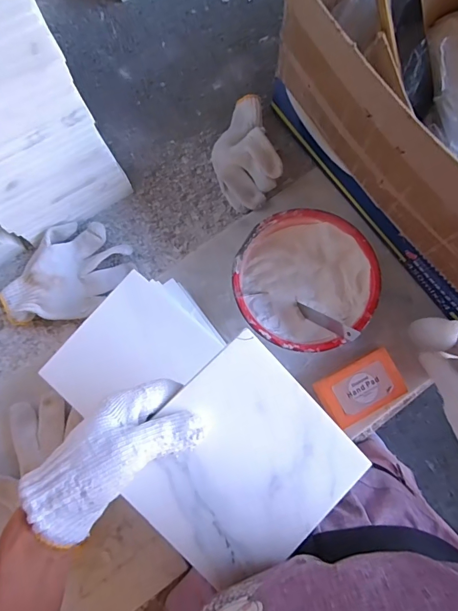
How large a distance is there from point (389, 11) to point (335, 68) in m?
0.078

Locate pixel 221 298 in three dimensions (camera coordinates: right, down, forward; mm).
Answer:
(-10, -9, 505)

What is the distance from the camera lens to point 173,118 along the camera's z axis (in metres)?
0.565

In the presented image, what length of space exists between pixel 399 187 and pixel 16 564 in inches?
17.28

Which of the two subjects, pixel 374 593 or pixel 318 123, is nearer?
pixel 374 593

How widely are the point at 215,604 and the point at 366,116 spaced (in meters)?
0.409

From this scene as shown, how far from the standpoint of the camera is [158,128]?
0.563m

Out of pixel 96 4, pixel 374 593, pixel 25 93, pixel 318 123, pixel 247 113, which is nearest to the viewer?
pixel 374 593

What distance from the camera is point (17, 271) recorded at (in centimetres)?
52.1

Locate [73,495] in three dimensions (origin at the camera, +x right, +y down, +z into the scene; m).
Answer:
(-0.097, 0.118, 0.244)

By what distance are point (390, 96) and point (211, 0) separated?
1.393 feet

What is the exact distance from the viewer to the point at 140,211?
540 millimetres

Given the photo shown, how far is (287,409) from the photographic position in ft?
1.018

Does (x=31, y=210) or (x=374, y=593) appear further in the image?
(x=31, y=210)

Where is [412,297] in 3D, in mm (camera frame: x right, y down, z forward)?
(231, -10, 495)

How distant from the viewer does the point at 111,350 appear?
414 millimetres

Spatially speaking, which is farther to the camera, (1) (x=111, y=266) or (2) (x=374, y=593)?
(1) (x=111, y=266)

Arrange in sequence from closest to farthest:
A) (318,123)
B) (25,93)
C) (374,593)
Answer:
(374,593) < (25,93) < (318,123)

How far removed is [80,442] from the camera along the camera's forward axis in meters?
0.260

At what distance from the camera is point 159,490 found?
0.961 feet

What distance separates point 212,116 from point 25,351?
41.3cm

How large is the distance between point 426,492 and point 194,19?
52.15 inches

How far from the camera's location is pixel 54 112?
359mm
